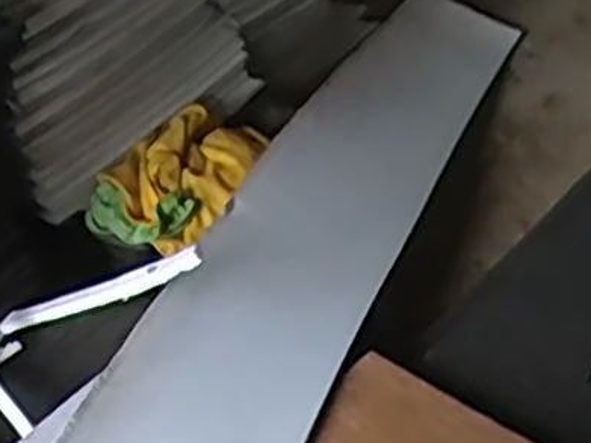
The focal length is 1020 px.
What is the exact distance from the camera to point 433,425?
0.81 metres

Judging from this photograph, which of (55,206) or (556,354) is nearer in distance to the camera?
(556,354)

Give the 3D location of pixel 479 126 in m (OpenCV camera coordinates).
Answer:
(0.219, -0.114, 1.230)

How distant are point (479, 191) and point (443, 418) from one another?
0.39 m

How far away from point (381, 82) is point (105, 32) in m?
0.34

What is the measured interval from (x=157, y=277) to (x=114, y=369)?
0.09 metres

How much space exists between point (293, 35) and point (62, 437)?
71.9 centimetres

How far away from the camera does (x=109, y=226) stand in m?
0.97

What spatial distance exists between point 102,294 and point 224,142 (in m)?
0.23

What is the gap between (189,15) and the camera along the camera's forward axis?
41.88 inches

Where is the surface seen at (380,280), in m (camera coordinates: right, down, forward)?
(0.076, 0.053, 0.933)

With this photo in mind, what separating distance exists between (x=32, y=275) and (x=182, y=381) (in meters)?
0.22

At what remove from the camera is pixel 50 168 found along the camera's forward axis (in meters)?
0.96

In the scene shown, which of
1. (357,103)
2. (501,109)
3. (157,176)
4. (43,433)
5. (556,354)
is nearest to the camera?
(43,433)

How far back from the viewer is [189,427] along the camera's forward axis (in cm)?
80.8

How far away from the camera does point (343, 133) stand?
1.09m

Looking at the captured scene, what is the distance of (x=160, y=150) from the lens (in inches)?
38.98

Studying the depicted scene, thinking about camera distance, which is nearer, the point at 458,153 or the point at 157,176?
the point at 157,176

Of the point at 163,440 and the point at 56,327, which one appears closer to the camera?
the point at 163,440

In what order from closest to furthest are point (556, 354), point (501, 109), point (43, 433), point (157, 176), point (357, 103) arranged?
point (43, 433) < point (556, 354) < point (157, 176) < point (357, 103) < point (501, 109)

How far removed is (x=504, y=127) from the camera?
1255 millimetres

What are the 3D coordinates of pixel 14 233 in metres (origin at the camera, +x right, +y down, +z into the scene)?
(-0.263, 0.012, 0.938)

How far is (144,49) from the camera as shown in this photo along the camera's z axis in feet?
3.36
